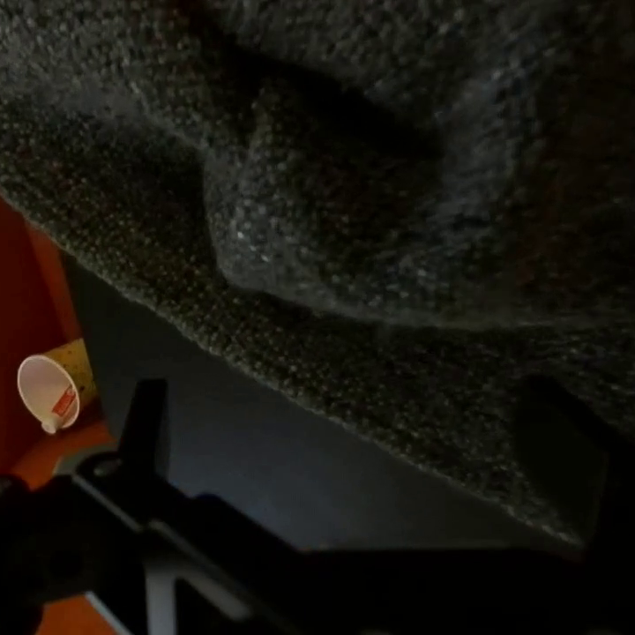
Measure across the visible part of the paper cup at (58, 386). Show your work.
Actual span ≈ 8.6 cm
Opposite edges: (46, 353), (72, 424)
Span in the image = √((72 − 46)² + (424 − 353)²) = 76 px
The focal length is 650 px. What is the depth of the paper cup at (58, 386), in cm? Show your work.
Distance from the camera = focal length × actual span / span in the image = 650 × 8.6 / 76 = 73.6 cm
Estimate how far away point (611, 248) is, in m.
0.13
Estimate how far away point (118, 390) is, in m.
0.25
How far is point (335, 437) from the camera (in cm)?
21.0
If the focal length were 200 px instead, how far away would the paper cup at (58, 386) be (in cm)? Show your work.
Distance from the camera = focal length × actual span / span in the image = 200 × 8.6 / 76 = 22.6 cm
